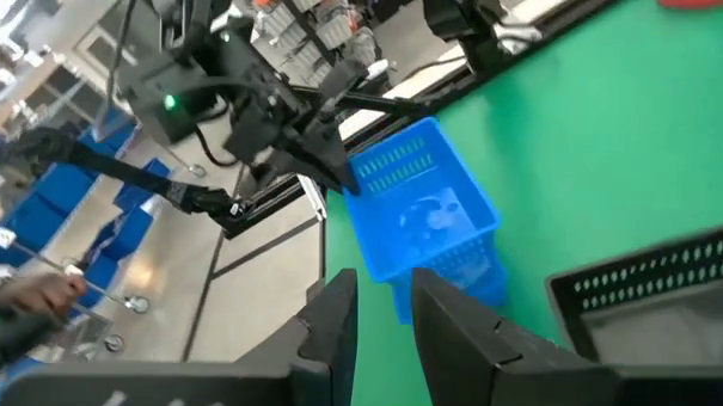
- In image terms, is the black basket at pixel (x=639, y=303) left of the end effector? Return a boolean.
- False
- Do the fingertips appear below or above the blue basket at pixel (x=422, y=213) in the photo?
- In the photo, the fingertips are below the blue basket at pixel (x=422, y=213).
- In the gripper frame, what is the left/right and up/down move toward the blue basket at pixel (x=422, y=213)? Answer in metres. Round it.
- The in-plane displacement from the gripper axis to the blue basket at pixel (x=422, y=213) amounts to 0.07 m to the right and 0.08 m down.
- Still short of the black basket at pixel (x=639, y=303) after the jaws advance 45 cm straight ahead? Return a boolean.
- False
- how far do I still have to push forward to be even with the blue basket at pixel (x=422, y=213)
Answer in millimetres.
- Close to 287 mm.
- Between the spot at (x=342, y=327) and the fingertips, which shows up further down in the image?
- In the image, the spot at (x=342, y=327) appears further down.
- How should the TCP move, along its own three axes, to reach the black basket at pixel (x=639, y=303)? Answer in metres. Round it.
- Move the gripper 0.23 m to the right, 0.12 m down and 0.18 m forward.
